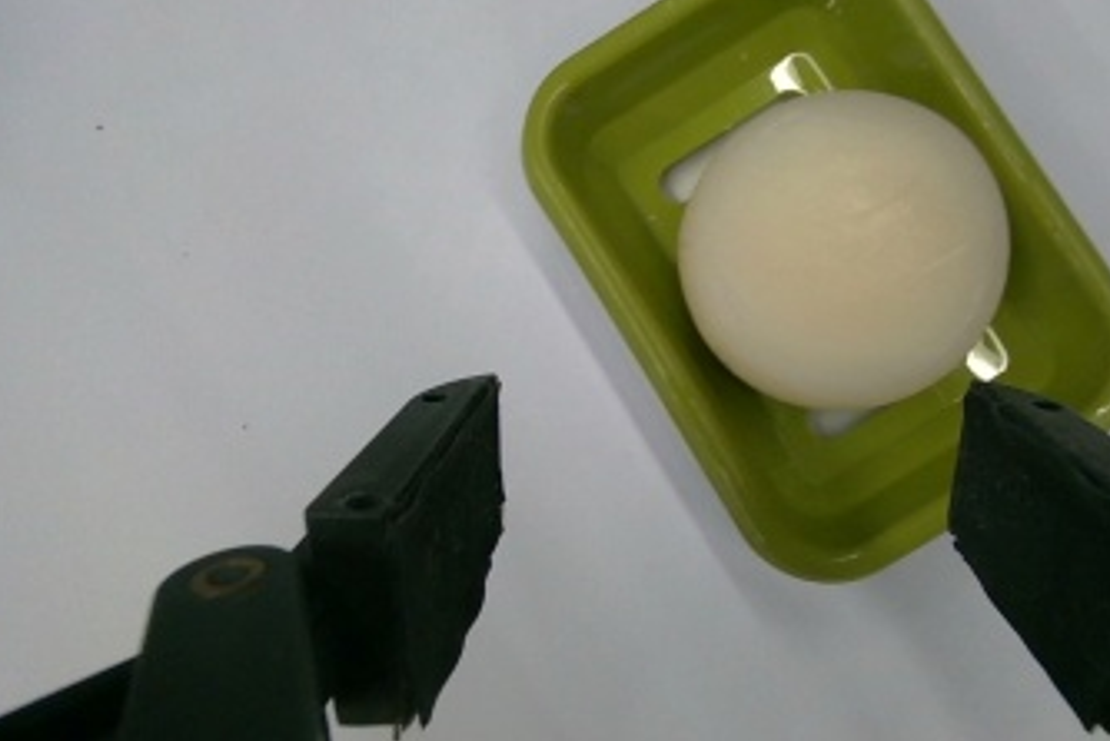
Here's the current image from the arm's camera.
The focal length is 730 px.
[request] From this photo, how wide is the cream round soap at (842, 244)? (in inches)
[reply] 2.5
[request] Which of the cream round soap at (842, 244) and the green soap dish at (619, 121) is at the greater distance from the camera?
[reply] green soap dish
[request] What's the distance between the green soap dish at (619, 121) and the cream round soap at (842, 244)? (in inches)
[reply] 2.7
